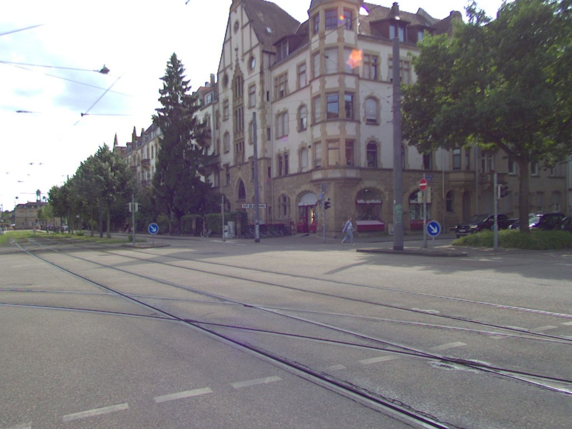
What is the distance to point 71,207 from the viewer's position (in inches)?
2008

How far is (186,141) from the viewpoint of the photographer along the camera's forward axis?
48444mm

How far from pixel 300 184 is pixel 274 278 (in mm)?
26611

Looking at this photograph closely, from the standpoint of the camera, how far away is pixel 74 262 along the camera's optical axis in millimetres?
16777

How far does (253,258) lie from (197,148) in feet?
115

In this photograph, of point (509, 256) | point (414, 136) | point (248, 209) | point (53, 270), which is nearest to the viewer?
point (53, 270)

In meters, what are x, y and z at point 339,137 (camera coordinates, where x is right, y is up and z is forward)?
(4.03, 5.84, 33.87)

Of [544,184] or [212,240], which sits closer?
[212,240]

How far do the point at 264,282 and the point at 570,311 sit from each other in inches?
234

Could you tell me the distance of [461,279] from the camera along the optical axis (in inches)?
404

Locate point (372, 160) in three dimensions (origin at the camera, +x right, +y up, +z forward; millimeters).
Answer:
(7140, 4453, 36982)

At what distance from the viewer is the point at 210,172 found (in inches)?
2002

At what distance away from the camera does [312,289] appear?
9.18 m

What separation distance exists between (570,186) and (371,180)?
26.8 m

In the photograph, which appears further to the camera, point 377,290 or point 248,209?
point 248,209

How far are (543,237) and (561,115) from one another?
21.6ft

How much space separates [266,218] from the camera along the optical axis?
123ft

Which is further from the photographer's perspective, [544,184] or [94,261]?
[544,184]

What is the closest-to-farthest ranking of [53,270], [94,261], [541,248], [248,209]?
[53,270] → [94,261] → [541,248] → [248,209]

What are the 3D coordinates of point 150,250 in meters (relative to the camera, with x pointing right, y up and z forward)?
(-7.62, -1.99, 23.28)

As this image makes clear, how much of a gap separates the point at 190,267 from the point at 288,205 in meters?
25.4

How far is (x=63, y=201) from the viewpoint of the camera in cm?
5603

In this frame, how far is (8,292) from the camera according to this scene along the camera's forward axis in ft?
29.3
